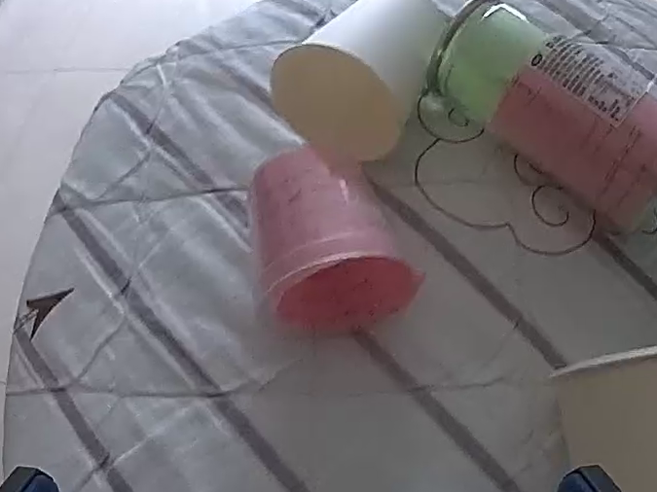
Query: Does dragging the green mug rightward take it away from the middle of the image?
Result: yes
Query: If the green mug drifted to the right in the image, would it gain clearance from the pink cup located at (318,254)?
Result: yes
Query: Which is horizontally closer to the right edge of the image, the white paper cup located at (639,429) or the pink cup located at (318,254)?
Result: the white paper cup
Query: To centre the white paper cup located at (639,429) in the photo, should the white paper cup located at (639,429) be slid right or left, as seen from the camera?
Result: left
